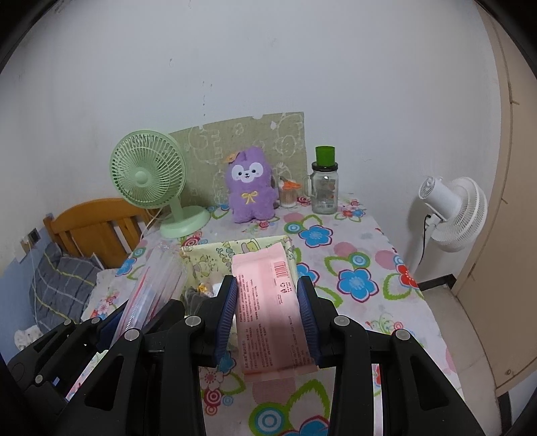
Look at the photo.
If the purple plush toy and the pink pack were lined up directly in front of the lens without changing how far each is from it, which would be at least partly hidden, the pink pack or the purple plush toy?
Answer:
the purple plush toy
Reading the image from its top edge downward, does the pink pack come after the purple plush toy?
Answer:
yes
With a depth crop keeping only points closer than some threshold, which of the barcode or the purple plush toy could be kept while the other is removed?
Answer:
the barcode
